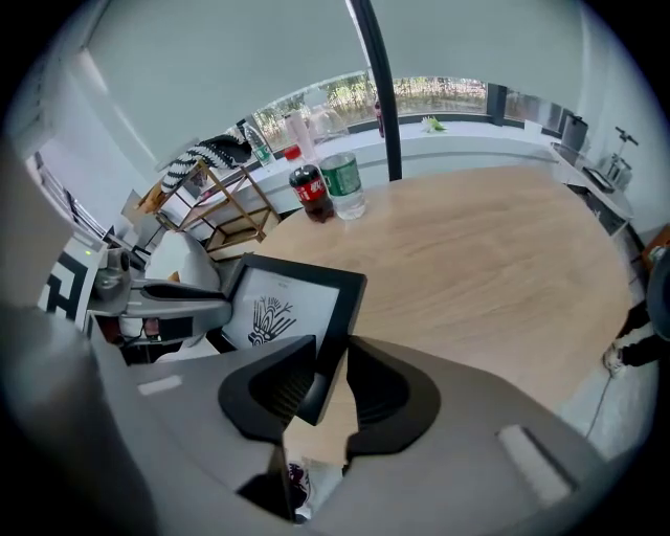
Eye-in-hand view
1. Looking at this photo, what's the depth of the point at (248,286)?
Approximately 159 millimeters
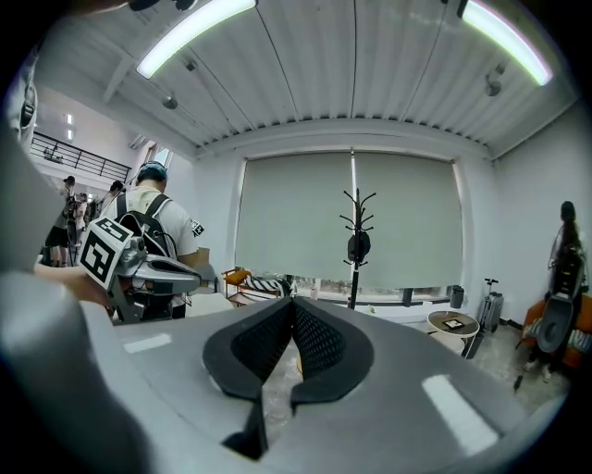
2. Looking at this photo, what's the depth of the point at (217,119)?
Approximately 1667 millimeters
